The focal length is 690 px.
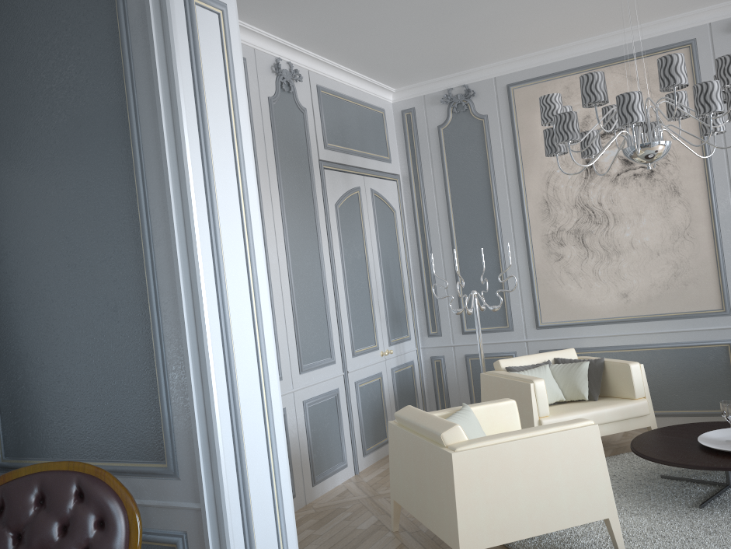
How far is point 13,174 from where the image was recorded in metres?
2.26

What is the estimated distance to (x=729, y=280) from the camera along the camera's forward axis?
4506 millimetres

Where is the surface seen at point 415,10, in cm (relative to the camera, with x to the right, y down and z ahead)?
(29, -151, 393)

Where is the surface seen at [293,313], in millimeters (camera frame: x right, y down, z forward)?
(-426, 231, 4069)

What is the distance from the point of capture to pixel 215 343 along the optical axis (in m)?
1.94

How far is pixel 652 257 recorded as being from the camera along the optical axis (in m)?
4.72

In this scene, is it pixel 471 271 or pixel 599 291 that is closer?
pixel 599 291

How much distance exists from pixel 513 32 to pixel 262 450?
136 inches

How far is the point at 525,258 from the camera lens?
514 cm

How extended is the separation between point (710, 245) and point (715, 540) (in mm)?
2309

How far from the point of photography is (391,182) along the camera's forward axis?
544cm

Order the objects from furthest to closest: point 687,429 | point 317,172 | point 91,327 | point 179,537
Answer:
point 317,172 > point 687,429 > point 91,327 > point 179,537

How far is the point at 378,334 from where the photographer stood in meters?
4.98

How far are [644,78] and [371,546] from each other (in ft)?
11.6

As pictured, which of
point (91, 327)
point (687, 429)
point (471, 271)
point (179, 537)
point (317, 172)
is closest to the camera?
point (179, 537)

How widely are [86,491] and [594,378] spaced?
334 cm

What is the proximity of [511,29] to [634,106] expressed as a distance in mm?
1668

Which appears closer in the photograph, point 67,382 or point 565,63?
point 67,382

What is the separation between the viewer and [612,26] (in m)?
4.58

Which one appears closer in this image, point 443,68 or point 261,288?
point 261,288

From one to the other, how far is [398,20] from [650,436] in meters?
2.74

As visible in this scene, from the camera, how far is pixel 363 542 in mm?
3302

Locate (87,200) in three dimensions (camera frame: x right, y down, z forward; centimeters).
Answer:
(-84, -23, 210)
